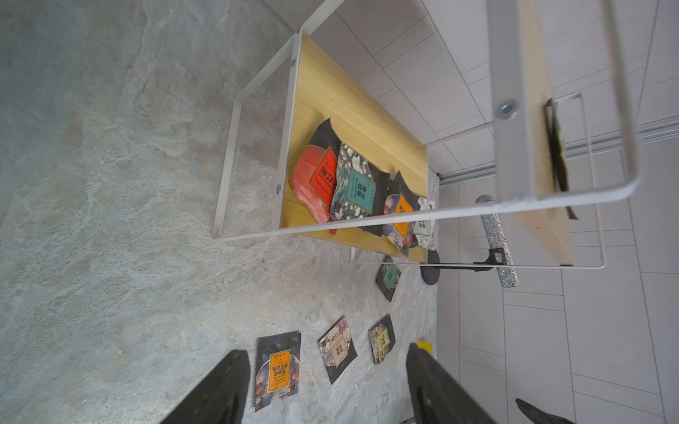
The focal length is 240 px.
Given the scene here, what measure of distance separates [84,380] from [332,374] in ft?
1.132

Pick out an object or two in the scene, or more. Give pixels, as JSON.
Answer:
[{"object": "small yellow block", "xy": [424, 345]}]

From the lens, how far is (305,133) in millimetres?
236

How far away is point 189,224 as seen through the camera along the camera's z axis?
0.993 feet

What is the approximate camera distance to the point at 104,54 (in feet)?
0.850

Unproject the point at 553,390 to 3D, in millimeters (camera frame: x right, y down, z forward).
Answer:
(561, 391, 588)

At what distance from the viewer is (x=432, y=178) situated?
0.811 meters

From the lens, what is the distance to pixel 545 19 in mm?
405

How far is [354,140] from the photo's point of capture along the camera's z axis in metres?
0.284

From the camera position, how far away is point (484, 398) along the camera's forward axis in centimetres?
68.1

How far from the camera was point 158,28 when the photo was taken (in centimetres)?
29.7

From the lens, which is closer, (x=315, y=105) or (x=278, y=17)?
(x=315, y=105)

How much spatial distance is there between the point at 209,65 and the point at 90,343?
13.48 inches

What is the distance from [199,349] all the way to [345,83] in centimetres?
35.5

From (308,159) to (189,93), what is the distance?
217 millimetres

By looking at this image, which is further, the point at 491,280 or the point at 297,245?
the point at 491,280

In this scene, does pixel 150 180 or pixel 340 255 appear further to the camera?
pixel 340 255

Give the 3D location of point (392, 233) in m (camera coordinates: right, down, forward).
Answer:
(0.084, 0.013, 0.317)
